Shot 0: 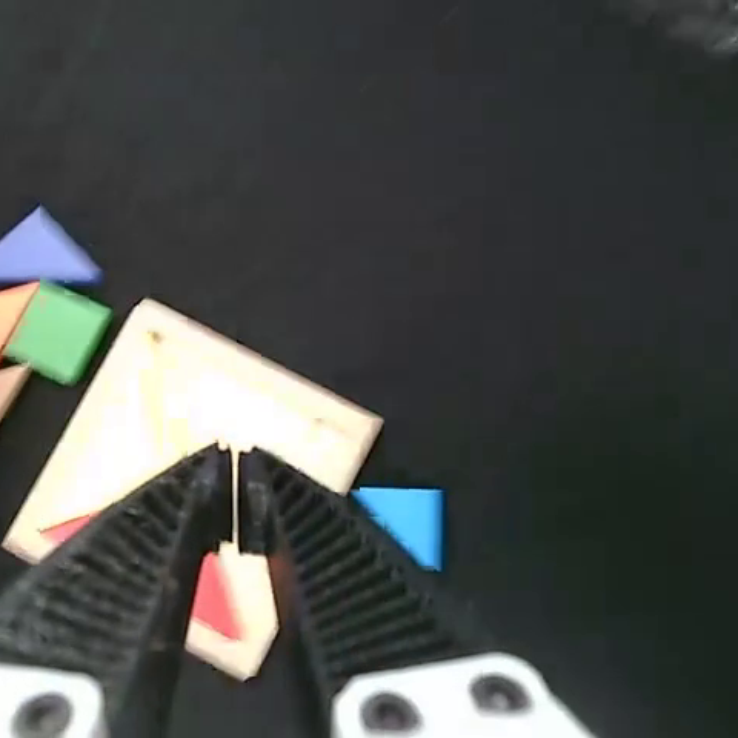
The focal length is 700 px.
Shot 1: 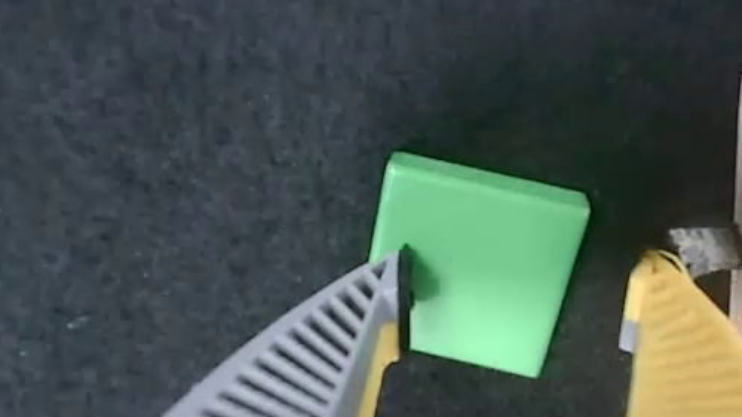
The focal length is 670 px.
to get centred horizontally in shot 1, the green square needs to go left.
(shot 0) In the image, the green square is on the left.
